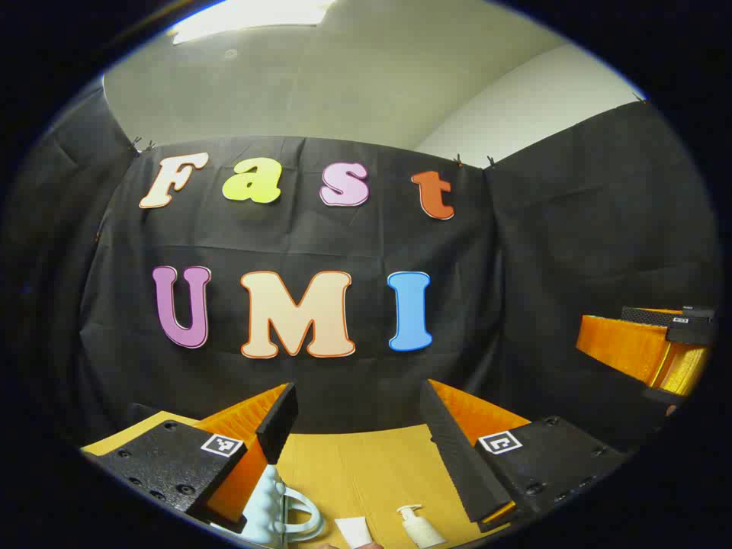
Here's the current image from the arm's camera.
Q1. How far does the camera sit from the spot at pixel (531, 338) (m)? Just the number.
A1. 0.746

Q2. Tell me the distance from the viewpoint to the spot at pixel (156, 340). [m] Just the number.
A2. 0.580

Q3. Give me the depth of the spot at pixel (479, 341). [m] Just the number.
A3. 0.830

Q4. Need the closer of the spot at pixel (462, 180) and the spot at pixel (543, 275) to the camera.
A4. spot at pixel (543, 275)

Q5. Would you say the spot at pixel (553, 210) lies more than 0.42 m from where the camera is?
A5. yes

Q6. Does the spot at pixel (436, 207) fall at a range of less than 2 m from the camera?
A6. yes

